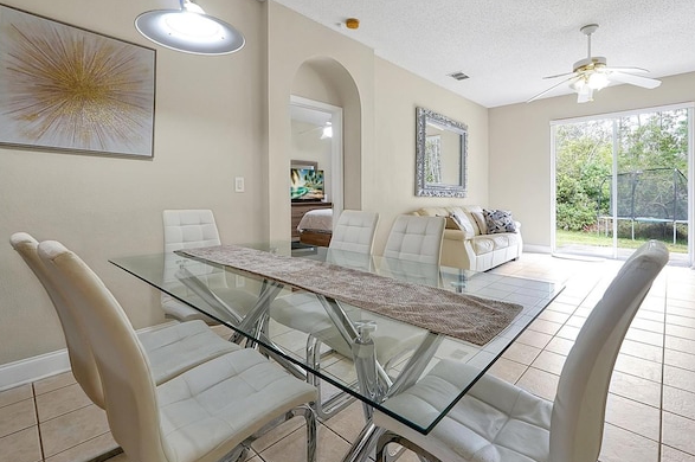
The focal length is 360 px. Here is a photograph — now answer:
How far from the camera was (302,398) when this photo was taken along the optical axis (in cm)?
113

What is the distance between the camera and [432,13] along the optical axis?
3323 mm

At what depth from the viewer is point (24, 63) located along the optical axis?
2106 millimetres

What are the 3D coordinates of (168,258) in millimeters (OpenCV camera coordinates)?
(-1089, 172, 2239)

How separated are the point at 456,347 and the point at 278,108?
9.21ft

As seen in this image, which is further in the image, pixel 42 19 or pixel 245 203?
pixel 245 203

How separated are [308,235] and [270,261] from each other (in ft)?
13.2

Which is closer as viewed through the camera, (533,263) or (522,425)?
(522,425)

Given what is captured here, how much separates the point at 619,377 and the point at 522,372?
1.85 feet

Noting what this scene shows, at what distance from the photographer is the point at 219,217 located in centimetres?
302

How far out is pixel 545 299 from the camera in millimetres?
1413

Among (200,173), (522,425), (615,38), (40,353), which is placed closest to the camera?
(522,425)

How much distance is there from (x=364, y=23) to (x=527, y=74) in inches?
106

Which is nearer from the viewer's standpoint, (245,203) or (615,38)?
(245,203)

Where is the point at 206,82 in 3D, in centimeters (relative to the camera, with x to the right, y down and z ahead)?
(-110, -117, 290)

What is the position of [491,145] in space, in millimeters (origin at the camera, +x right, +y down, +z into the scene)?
(2797, -1655, 6891)

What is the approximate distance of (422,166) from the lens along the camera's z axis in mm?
5064

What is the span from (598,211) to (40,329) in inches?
276

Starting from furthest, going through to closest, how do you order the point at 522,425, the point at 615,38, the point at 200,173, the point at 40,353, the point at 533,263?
1. the point at 533,263
2. the point at 615,38
3. the point at 200,173
4. the point at 40,353
5. the point at 522,425

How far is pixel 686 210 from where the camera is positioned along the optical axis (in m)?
4.99

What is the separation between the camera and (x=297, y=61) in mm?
3376

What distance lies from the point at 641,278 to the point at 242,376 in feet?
3.81

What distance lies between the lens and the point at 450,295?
4.68 ft
